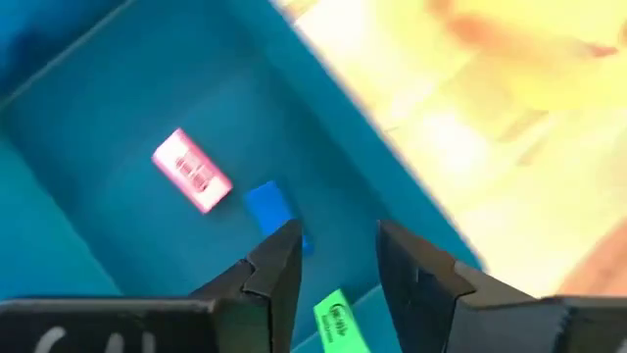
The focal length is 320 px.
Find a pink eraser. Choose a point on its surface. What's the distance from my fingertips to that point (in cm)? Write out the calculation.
Where the fingertips would meet: pixel (345, 235), depth ≈ 11.0 cm
Pink eraser: pixel (179, 158), depth ≈ 18.8 cm
Ahead = object depth - fingertip depth = 18.8 - 11.0 = 7.8 cm
Right of the fingertips ≈ -9.1 cm
Down from the fingertips ≈ -3.2 cm
Straight-line distance = √(ahead² + right² + down²) = √(7.8² + (-9.1)² + (-3.2)²) = 12.4 cm
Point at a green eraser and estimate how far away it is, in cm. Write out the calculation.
Pixel: (338, 328)
Opposite edges: (320, 335), (354, 320)
Apparent size = √((354 - 320)² + (335 - 320)²) = 37 px
Real size ≈ 2.1 cm
Depth = focal length · real size / apparent size = 320 · 2.1 / 37 = 18.2 cm
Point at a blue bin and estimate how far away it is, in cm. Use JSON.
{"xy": [197, 65], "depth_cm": 19.7}
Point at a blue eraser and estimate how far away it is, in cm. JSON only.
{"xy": [266, 204], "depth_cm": 18.9}
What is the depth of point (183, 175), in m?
0.187
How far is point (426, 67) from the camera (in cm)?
19.4
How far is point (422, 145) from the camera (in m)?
0.194
